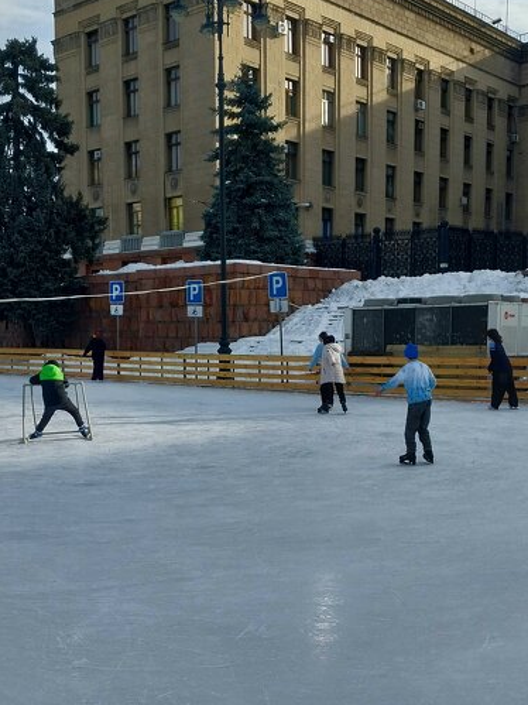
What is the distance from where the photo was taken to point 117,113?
4890 cm

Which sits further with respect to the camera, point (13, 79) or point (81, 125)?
point (81, 125)

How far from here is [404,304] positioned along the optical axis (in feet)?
92.0

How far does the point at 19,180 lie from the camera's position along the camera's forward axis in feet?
128

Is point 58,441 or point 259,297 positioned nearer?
point 58,441

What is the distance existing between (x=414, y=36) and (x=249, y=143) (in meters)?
21.9

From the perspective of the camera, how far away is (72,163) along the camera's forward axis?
51.3m

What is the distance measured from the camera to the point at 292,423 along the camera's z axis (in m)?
17.6

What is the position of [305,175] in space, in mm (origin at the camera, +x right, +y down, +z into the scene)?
(2091, -8803, 47616)

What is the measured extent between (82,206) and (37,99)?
4.62 meters

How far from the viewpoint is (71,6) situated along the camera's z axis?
168 feet

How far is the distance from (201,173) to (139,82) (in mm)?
6944

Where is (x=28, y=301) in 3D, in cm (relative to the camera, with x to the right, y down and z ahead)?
(-954, -203, 3800)

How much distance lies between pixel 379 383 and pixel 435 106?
3607 cm

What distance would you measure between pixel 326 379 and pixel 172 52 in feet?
103

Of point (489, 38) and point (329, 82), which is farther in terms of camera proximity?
point (489, 38)

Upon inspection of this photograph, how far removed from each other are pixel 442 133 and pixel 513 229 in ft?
29.5

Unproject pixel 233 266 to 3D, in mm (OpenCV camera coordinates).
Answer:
(-1069, -2996, 33045)

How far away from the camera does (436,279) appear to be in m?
36.5

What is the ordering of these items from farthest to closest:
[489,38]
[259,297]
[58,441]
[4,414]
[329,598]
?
1. [489,38]
2. [259,297]
3. [4,414]
4. [58,441]
5. [329,598]

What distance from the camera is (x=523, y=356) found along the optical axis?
82.2 feet

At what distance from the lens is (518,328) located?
84.7 ft

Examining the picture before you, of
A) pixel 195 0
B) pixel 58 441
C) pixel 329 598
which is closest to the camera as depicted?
pixel 329 598
